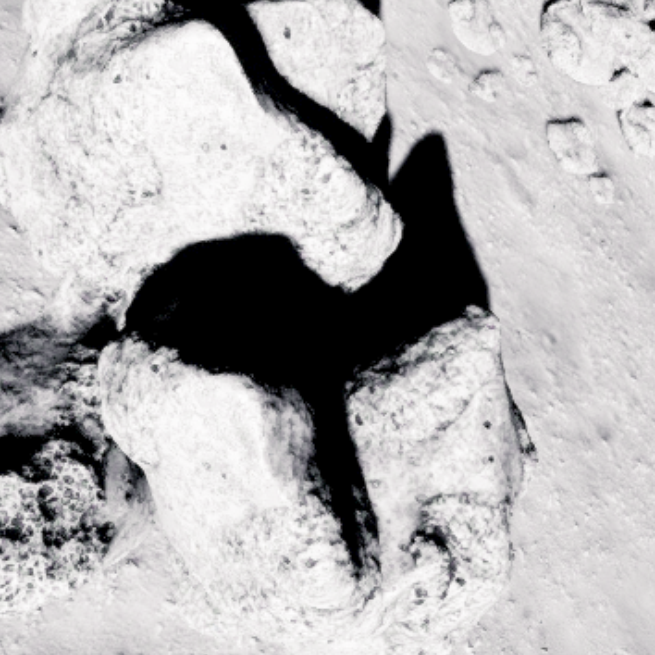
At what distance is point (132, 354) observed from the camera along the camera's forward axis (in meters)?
4.01

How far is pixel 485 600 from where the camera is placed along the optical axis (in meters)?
4.37

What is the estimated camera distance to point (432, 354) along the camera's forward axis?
4.56m

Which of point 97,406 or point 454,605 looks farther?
point 97,406

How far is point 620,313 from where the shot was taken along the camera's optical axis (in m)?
9.07

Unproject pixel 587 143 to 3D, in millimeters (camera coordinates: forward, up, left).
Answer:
(9620, 2769, -3968)

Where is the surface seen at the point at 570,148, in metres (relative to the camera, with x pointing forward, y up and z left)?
(9.35, 2.62, -3.62)

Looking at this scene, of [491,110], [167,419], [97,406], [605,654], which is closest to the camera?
[167,419]

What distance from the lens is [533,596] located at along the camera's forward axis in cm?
680

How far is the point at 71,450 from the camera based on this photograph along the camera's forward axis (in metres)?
4.38

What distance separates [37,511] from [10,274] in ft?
7.25

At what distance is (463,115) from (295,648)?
724cm

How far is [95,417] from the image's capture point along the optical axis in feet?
15.3

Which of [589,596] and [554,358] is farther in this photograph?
[554,358]

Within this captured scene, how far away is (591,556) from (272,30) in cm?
690

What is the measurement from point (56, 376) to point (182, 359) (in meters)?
1.72

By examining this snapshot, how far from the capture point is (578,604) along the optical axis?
708 cm

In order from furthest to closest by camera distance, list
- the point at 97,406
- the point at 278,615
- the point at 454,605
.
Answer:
the point at 97,406
the point at 454,605
the point at 278,615

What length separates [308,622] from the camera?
13.1ft

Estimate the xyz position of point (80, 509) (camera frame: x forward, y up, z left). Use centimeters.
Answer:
(429, -139, 188)

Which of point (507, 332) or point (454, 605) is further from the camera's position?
point (507, 332)

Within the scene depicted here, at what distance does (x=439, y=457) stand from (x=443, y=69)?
20.9 feet

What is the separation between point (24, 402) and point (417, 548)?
3233 millimetres
